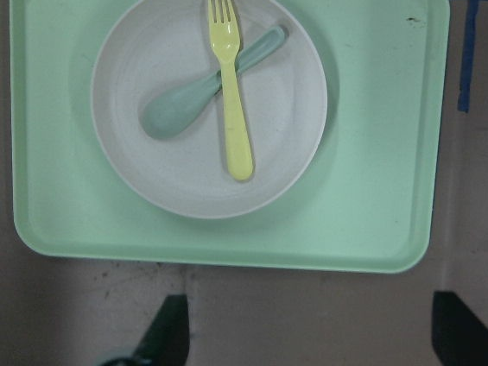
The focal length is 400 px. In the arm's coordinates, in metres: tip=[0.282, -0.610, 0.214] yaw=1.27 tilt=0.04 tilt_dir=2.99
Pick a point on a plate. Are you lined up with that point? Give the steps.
Plate: pixel (156, 50)
Where the gripper would land: (293, 210)
Offset right in the picture ≈ -0.120 m
Offset up in the picture ≈ 0.146 m
Picture right, in the arm's axes = (cos(yaw), sin(yaw)) = (cos(1.27), sin(1.27)) = (0.296, 0.955)
Picture up, in the arm's axes = (-sin(yaw), cos(yaw)) = (-0.955, 0.296)
Move = offset right × picture right + offset up × picture up = -0.120 × (0.296, 0.955) + 0.146 × (-0.955, 0.296) = (-0.175, -0.071) m
Goal = tip + move = (0.282, -0.610) + (-0.175, -0.071) = (0.107, -0.681) m
Distance to move = √((-0.175)² + (-0.071)²) = 0.189 m
Lined up (within 0.02 m)? 0.189 ≥ 0.02, so no
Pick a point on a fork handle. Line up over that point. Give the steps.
Fork handle: pixel (237, 141)
Where the gripper would land: (293, 210)
Offset right in the picture ≈ -0.050 m
Offset up in the picture ≈ 0.065 m
Picture right, in the arm's axes = (cos(yaw), sin(yaw)) = (cos(1.27), sin(1.27)) = (0.296, 0.955)
Picture up, in the arm's axes = (-sin(yaw), cos(yaw)) = (-0.955, 0.296)
Move = offset right × picture right + offset up × picture up = -0.050 × (0.296, 0.955) + 0.065 × (-0.955, 0.296) = (-0.077, -0.029) m
Goal = tip + move = (0.282, -0.610) + (-0.077, -0.029) = (0.205, -0.639) m
Distance to move = √((-0.077)² + (-0.029)²) = 0.082 m
Lined up already (within 0.02 m)? 0.082 ≥ 0.02, so no
